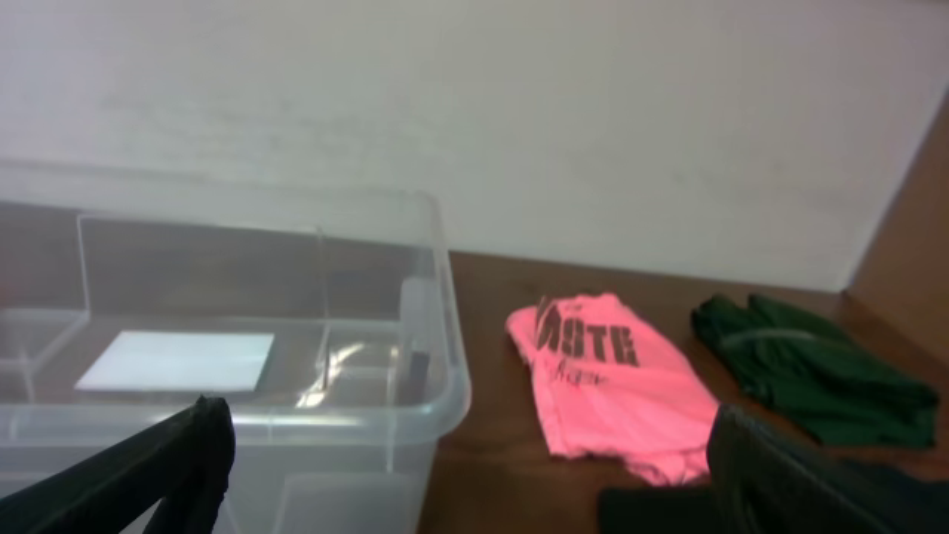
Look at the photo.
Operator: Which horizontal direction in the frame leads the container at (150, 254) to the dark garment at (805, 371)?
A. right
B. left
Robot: A.
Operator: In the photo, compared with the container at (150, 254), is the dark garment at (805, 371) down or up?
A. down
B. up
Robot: A.
